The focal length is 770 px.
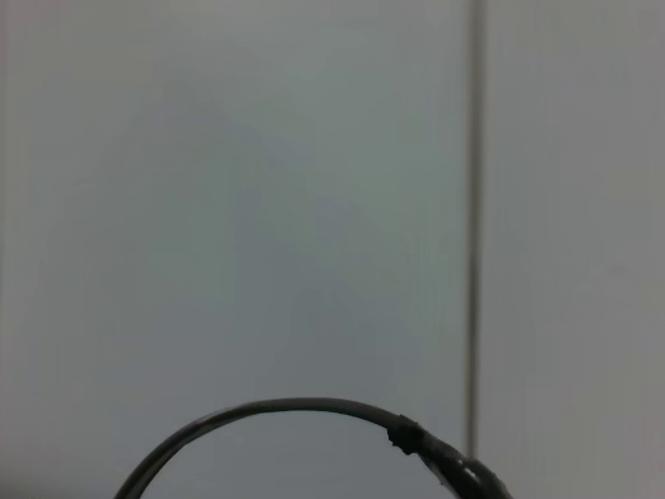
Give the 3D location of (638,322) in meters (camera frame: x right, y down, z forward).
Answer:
(0.162, 0.039, 0.413)

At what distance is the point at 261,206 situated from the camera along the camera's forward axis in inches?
20.34

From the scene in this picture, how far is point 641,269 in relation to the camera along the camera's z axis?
412mm

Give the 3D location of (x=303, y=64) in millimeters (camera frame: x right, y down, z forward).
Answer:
(-19, -120, 498)

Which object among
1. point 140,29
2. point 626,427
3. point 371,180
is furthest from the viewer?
point 140,29

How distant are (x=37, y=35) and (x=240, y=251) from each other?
249mm

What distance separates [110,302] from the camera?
0.58 meters

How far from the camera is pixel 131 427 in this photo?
574mm

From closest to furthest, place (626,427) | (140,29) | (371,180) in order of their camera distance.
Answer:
(626,427)
(371,180)
(140,29)

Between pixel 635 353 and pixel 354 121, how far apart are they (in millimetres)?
211

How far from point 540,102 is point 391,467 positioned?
0.773 feet

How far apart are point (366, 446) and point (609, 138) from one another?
0.23 meters

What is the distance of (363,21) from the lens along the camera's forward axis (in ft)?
1.57

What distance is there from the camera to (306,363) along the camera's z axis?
505 mm

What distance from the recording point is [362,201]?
0.48 meters

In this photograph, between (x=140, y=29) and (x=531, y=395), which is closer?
(x=531, y=395)

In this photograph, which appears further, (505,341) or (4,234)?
(4,234)

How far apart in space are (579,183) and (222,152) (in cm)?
23.8

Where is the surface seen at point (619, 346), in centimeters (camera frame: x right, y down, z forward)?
(15.3, 5.2, 41.8)

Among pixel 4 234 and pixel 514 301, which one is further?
pixel 4 234

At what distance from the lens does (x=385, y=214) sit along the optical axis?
0.48 m

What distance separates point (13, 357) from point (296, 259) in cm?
27.3

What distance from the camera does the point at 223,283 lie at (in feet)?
1.75
